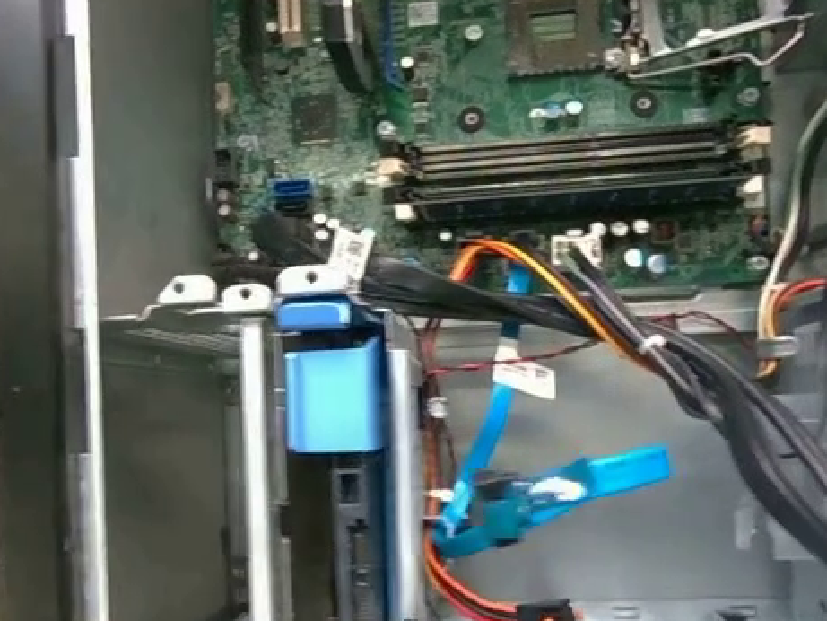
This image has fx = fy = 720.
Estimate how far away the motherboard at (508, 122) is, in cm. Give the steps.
Actual size: about 24.1 cm
Edge pixels: (217, 122), (765, 122)
Size in pixels = 765 - 217 = 548 px
Depth = focal length * actual size / size in pixels = 720 * 24.1 / 548 = 31.7 cm
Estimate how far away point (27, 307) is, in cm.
17.7
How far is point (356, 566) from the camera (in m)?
0.188
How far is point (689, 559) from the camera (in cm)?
32.0
